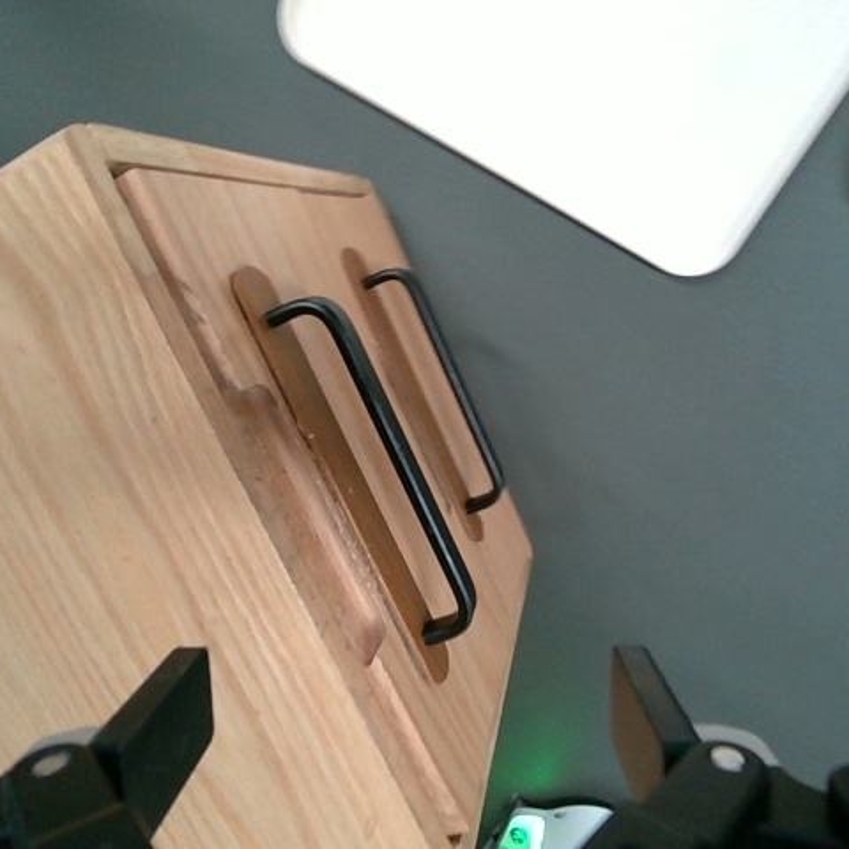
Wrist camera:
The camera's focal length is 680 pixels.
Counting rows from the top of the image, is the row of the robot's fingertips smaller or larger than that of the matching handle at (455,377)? larger
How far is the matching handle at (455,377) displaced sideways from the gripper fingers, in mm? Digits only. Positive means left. -14
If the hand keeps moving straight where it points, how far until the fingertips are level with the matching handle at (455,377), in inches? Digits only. 12.0
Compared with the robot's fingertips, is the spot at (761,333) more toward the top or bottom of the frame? top
